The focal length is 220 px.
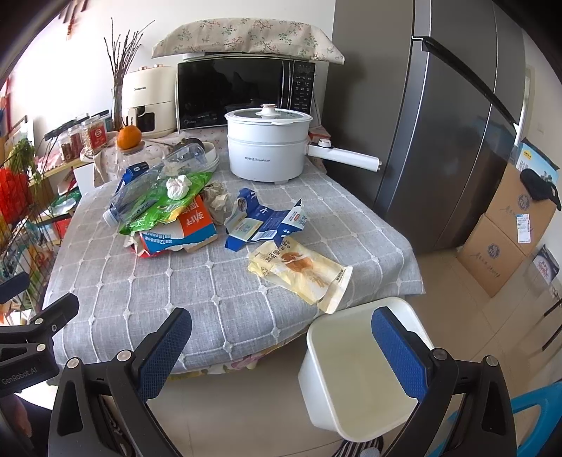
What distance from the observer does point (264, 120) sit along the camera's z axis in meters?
0.423

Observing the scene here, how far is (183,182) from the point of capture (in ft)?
1.120

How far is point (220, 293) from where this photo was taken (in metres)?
0.300

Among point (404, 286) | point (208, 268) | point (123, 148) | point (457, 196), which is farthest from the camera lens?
point (457, 196)

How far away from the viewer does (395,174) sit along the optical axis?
0.535m

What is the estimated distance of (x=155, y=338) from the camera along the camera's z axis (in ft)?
0.245

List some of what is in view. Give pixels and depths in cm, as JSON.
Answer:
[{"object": "bottle", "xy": [148, 187], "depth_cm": 32.2}, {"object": "white pot", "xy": [267, 151], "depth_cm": 48.1}, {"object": "yellow bag", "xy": [301, 274], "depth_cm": 31.5}, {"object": "bin", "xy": [351, 373], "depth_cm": 39.1}, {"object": "blue carton", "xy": [263, 225], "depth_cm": 41.8}]

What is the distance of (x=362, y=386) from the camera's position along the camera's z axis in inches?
14.75

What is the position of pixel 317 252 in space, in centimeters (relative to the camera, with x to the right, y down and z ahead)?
(6.1, 0.9, 37.9)

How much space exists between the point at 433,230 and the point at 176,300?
0.915m

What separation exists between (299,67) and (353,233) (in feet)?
1.845

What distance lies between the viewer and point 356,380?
0.383 metres

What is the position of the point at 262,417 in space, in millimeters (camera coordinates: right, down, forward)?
(-47, 407, 401)

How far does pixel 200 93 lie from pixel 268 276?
0.605m

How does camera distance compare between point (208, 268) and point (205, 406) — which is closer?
point (208, 268)

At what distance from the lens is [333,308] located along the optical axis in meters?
0.293

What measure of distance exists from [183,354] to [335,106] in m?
0.988

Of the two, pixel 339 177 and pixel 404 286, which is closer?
pixel 404 286
